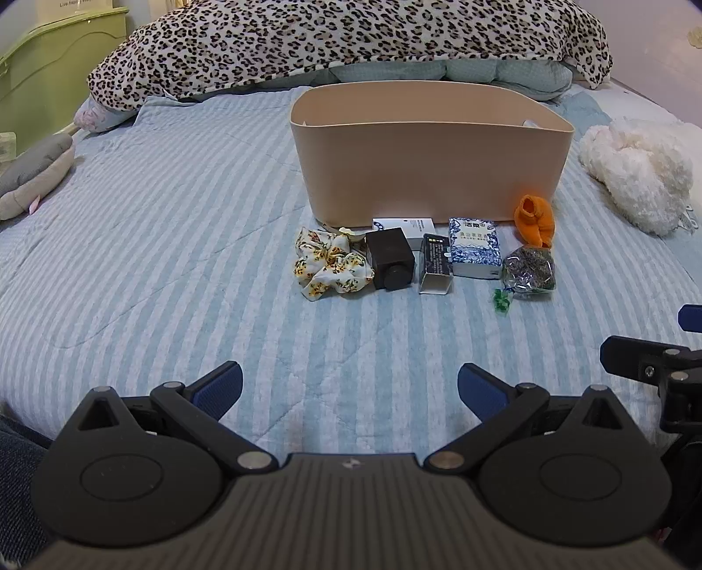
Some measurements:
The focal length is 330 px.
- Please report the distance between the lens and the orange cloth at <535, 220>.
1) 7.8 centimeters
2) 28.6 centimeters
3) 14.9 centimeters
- 2)
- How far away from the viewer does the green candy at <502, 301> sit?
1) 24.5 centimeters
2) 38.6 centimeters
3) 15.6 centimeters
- 1)
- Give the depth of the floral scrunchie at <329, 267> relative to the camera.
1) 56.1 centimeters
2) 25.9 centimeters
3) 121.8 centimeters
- 2)
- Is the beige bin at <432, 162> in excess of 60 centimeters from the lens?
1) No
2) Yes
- 1)
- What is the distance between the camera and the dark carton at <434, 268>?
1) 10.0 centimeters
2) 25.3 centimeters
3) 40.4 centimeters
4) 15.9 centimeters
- 2)
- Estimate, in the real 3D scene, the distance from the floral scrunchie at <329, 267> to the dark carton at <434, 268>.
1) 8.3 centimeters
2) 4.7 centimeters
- 1)
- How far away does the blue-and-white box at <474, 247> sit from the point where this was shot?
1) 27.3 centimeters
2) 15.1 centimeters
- 1)
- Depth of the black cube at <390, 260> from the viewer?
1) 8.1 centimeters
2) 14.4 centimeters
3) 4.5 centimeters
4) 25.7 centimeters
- 4)
